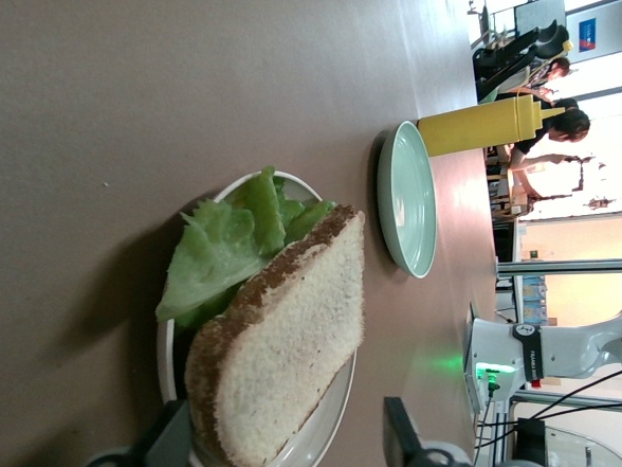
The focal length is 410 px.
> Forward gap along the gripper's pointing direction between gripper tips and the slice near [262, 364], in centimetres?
3.8 cm.
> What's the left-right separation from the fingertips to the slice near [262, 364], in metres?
0.015 m left.
